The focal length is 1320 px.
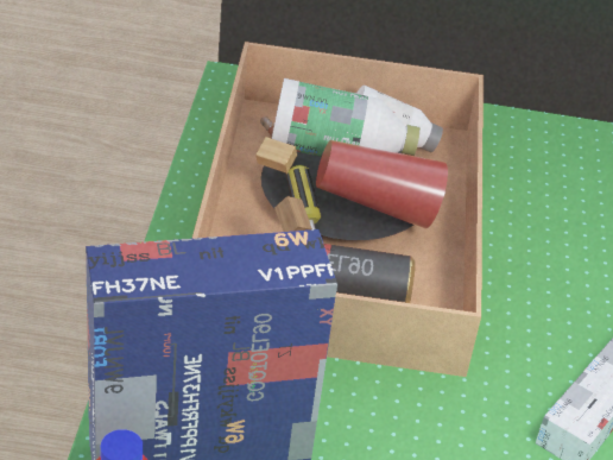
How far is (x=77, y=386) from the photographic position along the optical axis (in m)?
2.37

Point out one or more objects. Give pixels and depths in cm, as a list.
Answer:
- screwdriver [304,191]: 128.7 cm
- box [210,353]: 96.4 cm
- cup [384,181]: 125.8 cm

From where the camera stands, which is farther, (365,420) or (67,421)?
(67,421)

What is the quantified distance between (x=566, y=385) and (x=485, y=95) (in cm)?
59.1

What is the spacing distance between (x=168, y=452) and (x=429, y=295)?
1.118 feet

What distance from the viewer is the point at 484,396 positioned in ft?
3.83

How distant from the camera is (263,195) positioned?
4.425ft

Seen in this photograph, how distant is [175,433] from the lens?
1.01 metres

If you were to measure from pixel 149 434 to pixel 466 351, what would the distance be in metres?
0.31

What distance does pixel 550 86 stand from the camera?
1.67 metres

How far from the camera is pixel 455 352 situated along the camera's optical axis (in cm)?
116.7

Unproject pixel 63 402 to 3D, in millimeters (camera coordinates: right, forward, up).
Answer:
(-430, 2342, -305)

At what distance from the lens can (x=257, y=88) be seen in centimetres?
146.4

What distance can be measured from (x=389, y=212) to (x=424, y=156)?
16.6 cm

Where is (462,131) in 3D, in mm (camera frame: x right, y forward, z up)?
(174, 1468, 110)

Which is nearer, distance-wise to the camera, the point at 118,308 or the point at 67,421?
the point at 118,308

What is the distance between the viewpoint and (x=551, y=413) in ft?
3.65
